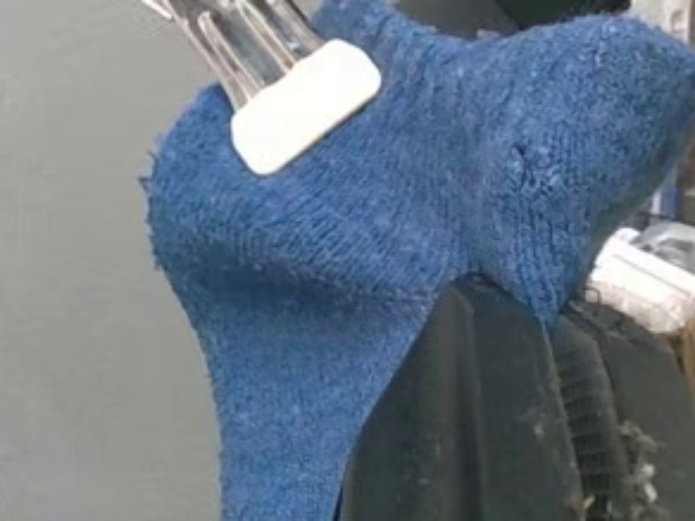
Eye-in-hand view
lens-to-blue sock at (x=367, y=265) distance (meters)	0.12
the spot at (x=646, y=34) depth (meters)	0.09
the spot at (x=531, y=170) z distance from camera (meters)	0.09
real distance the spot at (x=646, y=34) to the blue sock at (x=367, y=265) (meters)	0.04
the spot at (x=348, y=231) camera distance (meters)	0.12
